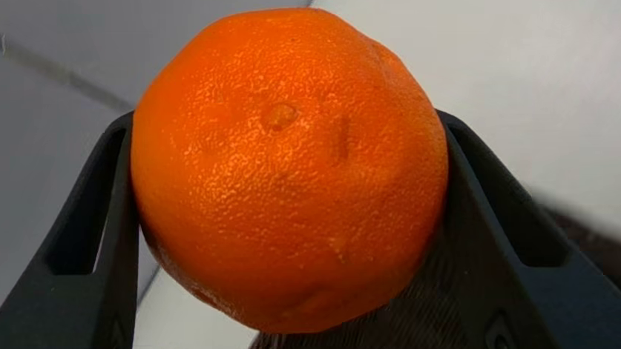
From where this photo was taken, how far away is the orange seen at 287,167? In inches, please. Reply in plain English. Looking through the camera, the orange seen at 287,167 is about 3.2 in away.
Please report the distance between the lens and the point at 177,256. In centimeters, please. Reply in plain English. The point at 177,256 has a depth from the camera of 8.9 cm.
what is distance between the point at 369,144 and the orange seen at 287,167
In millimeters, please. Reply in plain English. A string stretched from the point at 369,144 to the orange seen at 287,167 would measure 16 mm.
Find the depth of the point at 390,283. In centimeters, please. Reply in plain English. Along the camera's viewing axis, the point at 390,283 is 9.7 cm out.
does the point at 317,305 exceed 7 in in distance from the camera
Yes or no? No
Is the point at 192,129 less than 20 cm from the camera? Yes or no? Yes
